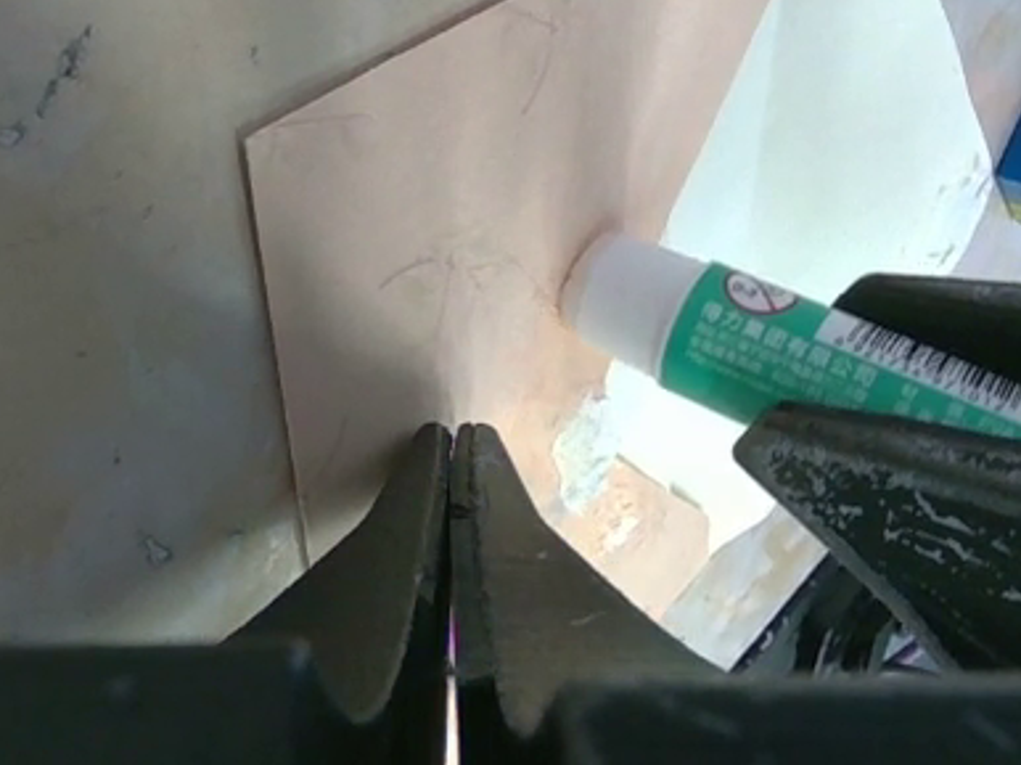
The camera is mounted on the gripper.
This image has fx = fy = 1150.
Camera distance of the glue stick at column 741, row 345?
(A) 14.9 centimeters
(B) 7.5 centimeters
A
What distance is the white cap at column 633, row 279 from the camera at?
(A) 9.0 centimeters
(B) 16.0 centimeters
B
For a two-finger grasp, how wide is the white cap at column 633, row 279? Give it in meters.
0.016 meters
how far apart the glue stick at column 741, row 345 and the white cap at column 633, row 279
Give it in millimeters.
19 millimeters
